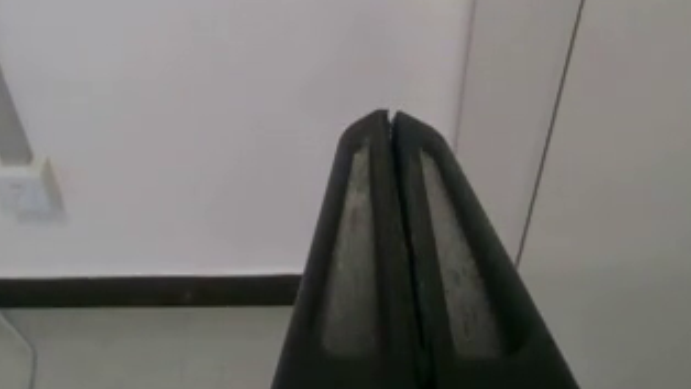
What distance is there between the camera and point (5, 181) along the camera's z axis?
0.762 m

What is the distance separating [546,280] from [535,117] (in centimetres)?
15.9

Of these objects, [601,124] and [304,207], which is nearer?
[601,124]

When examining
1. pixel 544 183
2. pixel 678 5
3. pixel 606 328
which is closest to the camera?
pixel 678 5

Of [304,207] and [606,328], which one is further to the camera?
[304,207]

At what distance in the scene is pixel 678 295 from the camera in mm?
618

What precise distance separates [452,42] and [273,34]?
174 millimetres

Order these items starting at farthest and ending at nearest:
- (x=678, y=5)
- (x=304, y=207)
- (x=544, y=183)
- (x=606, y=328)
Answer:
(x=304, y=207) → (x=606, y=328) → (x=544, y=183) → (x=678, y=5)

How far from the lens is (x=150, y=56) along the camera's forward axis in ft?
2.278

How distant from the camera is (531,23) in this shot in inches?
19.41

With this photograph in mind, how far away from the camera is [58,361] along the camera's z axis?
889 millimetres

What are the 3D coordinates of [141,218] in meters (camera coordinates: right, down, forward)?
(-0.242, 0.029, 0.840)

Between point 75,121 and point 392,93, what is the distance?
33.2 cm

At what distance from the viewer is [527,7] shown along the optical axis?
1.649 feet

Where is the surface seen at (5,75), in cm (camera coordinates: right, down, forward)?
(-34.0, -11.8, 70.1)

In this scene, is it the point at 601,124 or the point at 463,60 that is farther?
the point at 463,60

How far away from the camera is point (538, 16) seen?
47.6 centimetres

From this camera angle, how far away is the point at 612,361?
691mm

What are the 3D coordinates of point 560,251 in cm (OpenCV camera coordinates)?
(16.5, 4.5, 56.2)

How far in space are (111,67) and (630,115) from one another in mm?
484

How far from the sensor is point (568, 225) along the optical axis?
0.542 meters

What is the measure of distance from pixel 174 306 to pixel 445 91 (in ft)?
1.514

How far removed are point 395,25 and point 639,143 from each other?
28.0cm
